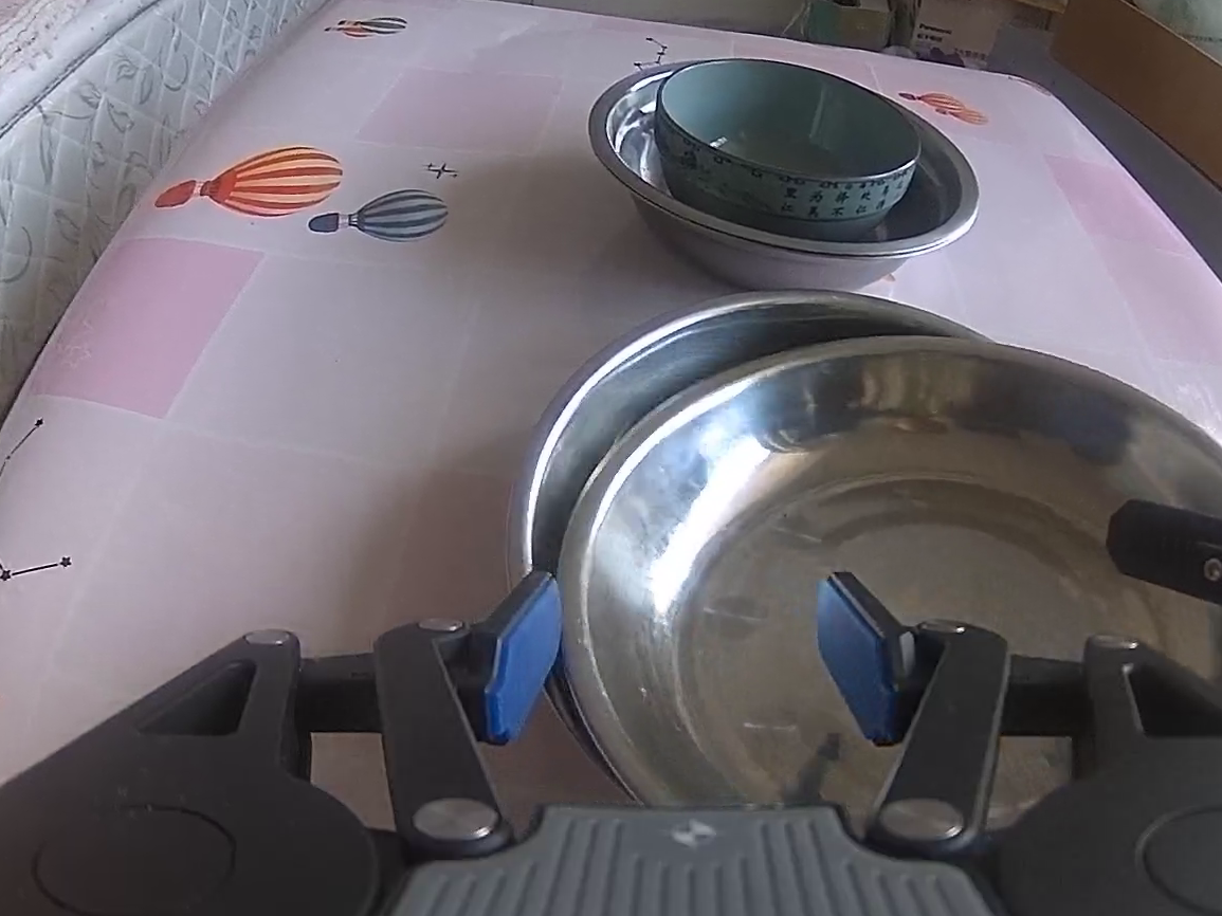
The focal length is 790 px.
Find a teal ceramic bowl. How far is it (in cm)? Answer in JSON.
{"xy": [779, 172], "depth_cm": 28.2}
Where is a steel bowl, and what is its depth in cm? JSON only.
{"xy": [961, 474], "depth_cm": 22.2}
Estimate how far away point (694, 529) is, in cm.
20.2
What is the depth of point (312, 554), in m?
0.214
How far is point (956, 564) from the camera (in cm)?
20.9
